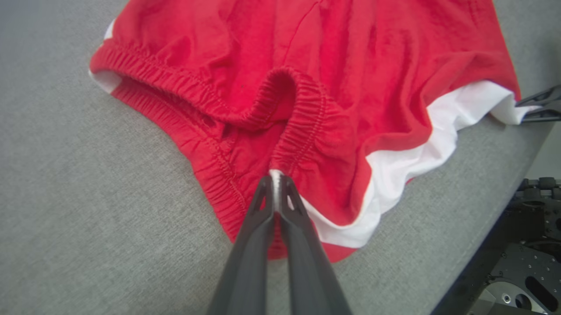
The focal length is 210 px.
In this picture, how far from the camera is the spot at column 481, row 93?
A. 68.3 centimeters
B. 6.6 centimeters
C. 14.4 centimeters
D. 31.4 centimeters
Answer:
C. 14.4 centimeters
Please give distance of the spot at column 116, row 61 from the spot at column 116, row 86.
A. 4.6 centimeters
B. 2.2 centimeters
C. 1.0 centimeters
Answer:
B. 2.2 centimeters
Work out how far the spot at column 401, row 154 is from the camera's viewpoint.
A. 38.0 centimeters
B. 22.6 centimeters
C. 13.4 centimeters
Answer:
C. 13.4 centimeters
What depth would a depth sensor at the camera report for the spot at column 433, row 38?
A. 16.1 centimeters
B. 63.9 centimeters
C. 32.1 centimeters
D. 8.1 centimeters
Answer:
A. 16.1 centimeters
Tell me the distance from the viewpoint to the spot at column 116, row 86.
A. 27.0 centimeters
B. 13.7 centimeters
Answer:
B. 13.7 centimeters
Determine the distance from the spot at column 153, row 229 to the spot at column 401, row 154.
A. 33.5 centimeters
B. 15.5 centimeters
C. 7.2 centimeters
D. 72.2 centimeters
Answer:
B. 15.5 centimeters
